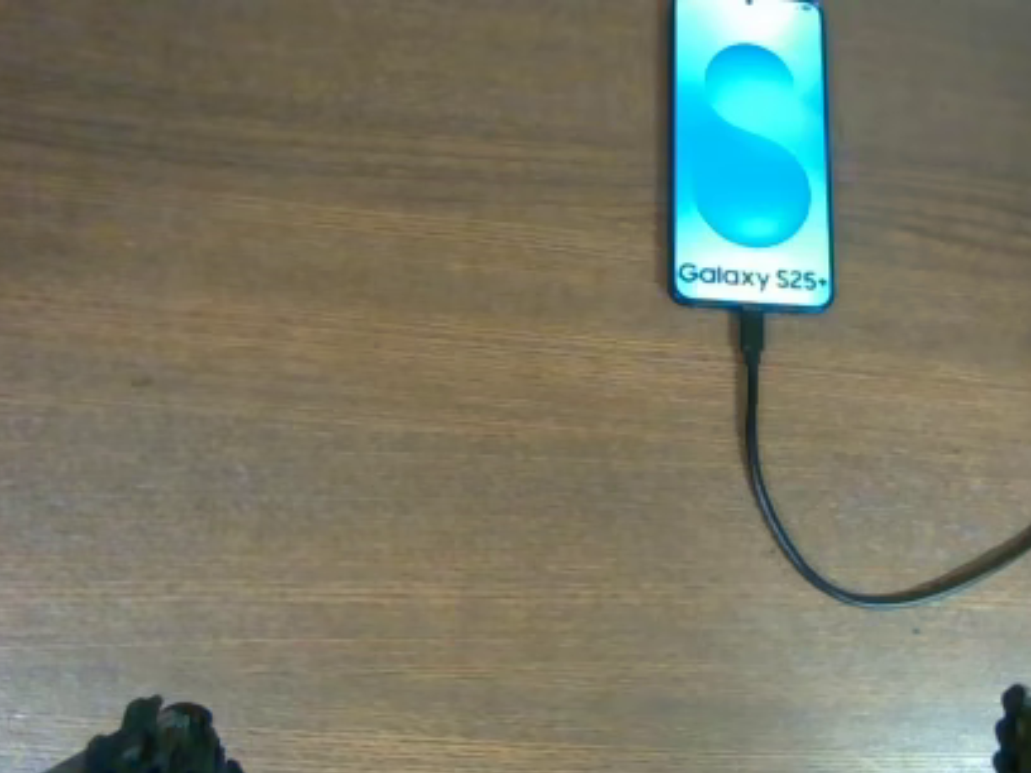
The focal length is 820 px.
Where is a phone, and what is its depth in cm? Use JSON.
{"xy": [754, 248], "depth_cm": 36.9}
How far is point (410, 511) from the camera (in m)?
0.335
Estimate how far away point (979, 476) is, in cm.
37.9
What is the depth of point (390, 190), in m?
0.356
